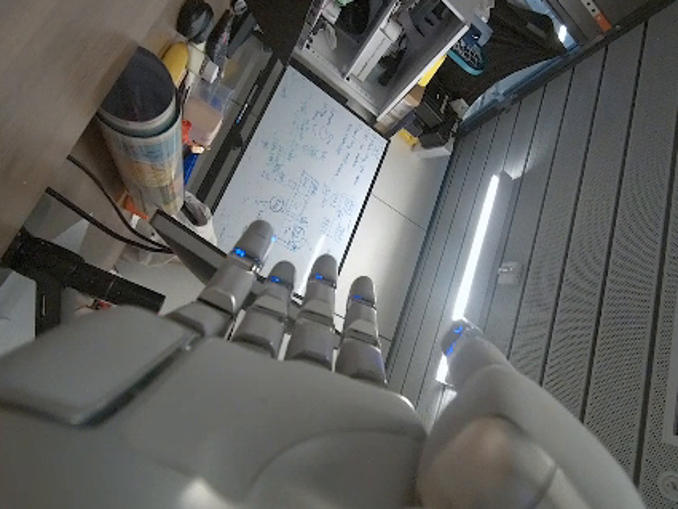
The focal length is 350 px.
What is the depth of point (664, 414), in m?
1.113
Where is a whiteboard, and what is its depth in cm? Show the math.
Location: (299, 185)
Edges: (244, 155), (360, 212)
Size in pixels = sqrt((360 - 244)^2 + (212 - 155)^2) = 129 px
Physical size: about 71.7 cm
Depth = focal length * physical size / size in pixels = 350 * 71.7 / 129 = 194.5 cm
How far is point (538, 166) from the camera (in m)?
2.044
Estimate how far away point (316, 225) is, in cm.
208.2
